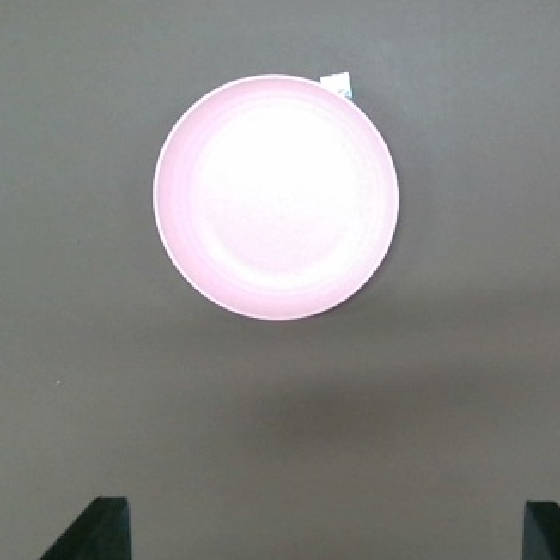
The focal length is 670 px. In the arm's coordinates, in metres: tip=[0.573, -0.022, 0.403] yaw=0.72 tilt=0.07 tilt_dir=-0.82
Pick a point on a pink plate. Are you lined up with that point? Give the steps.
Pink plate: pixel (275, 198)
Spot straight below the gripper: (357, 262)
Offset right in the image ~ -0.067 m
Offset up in the image ~ 0.053 m
Image right, in the arm's axes = (cos(yaw), sin(yaw)) = (cos(0.72), sin(0.72)) = (0.752, 0.659)
Image up, in the arm's axes = (-sin(yaw), cos(yaw)) = (-0.659, 0.752)
Move = offset right * image right + offset up * image up = -0.067 * (0.752, 0.659) + 0.053 * (-0.659, 0.752) = (-0.085, -0.004) m
Goal = tip + move = (0.573, -0.022) + (-0.085, -0.004) = (0.488, -0.026) m
Length of the move = sqrt((-0.085)**2 + (-0.004)**2) = 0.085 m
Lined up (within 0.02 m)? 0.085 >= 0.02, so no
